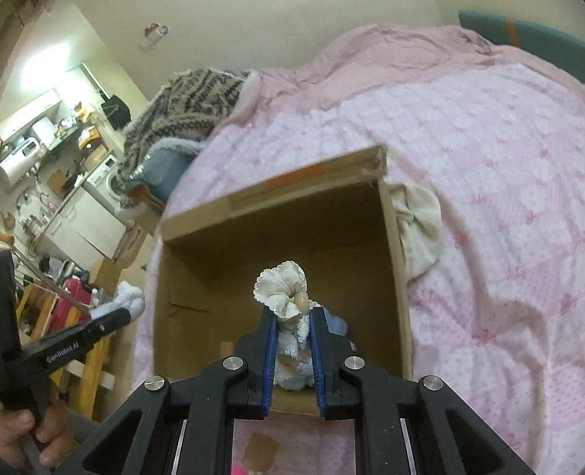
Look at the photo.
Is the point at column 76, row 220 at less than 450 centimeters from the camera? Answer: yes
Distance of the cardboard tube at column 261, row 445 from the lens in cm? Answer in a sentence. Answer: That's 22 centimeters.
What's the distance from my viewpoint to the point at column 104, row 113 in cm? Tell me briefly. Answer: Roughly 224 centimeters.
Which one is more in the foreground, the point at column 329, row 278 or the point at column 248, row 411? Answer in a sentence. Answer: It's the point at column 248, row 411.
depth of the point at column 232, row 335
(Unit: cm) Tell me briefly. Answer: Approximately 33 centimeters.
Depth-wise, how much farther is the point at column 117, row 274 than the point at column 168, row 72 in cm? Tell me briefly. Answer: Looks like 64 centimeters.
